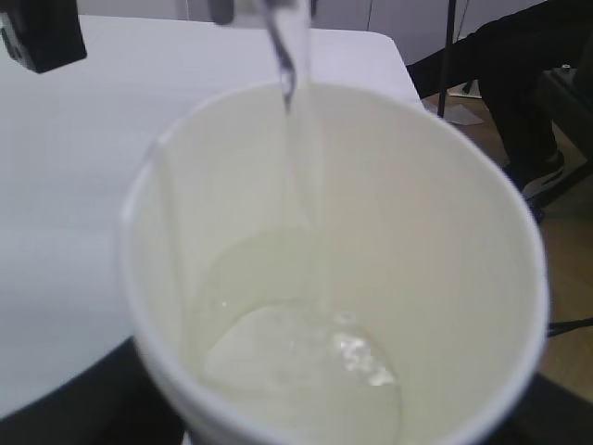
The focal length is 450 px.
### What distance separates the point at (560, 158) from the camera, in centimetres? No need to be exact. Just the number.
137

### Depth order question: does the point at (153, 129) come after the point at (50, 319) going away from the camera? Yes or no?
yes

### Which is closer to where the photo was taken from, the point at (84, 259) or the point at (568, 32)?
point at (84, 259)

